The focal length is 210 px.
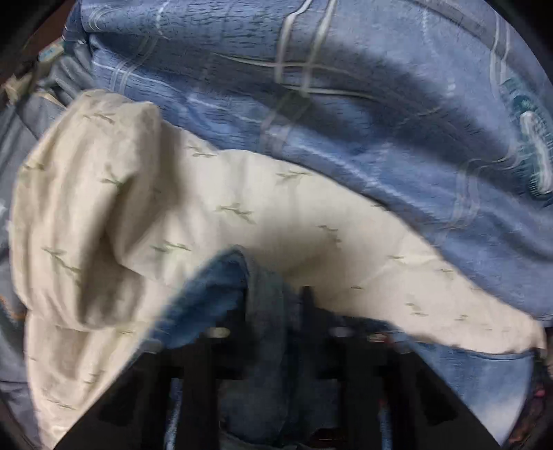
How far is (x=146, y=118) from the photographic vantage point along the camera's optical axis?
0.092m

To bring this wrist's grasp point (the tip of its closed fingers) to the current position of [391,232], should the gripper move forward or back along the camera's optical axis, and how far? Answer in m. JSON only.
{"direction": "forward", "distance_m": 0.021}

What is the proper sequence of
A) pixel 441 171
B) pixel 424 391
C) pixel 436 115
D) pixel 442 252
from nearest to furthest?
pixel 424 391, pixel 436 115, pixel 441 171, pixel 442 252

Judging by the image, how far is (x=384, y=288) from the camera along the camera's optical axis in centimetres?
14.0

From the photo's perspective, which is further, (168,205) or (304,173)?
(304,173)

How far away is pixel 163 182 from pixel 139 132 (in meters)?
0.041

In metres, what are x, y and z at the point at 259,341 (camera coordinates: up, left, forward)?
(-0.043, 0.007, 0.080)

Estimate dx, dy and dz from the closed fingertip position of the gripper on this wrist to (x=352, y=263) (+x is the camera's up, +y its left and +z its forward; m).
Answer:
(0.017, -0.055, 0.014)

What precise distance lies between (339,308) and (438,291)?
0.321 ft

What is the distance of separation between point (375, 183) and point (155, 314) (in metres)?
0.175

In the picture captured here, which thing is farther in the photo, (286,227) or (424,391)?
(286,227)

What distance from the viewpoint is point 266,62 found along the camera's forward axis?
0.299ft

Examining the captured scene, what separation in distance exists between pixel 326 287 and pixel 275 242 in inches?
1.76

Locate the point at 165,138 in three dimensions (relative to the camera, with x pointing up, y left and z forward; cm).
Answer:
(7.0, 7.7, 12.2)

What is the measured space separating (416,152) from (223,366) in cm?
17.0

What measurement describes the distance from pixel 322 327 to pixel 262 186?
0.096 metres

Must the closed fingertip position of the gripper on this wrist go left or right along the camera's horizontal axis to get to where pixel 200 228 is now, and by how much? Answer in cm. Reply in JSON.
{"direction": "left", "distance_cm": 4.5}

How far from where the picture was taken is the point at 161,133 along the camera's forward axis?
0.117 meters

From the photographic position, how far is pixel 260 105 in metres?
0.127

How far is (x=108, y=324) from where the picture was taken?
0.320 feet

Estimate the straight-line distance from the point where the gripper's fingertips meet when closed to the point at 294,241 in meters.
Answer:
0.036

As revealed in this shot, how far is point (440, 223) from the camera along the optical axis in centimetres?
13.9

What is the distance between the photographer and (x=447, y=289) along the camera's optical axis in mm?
139

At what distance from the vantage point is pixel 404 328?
0.129 meters

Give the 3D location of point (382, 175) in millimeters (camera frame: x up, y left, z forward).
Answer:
(45, -78, 136)

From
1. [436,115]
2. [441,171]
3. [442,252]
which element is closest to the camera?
[436,115]

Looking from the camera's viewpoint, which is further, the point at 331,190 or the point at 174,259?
the point at 331,190
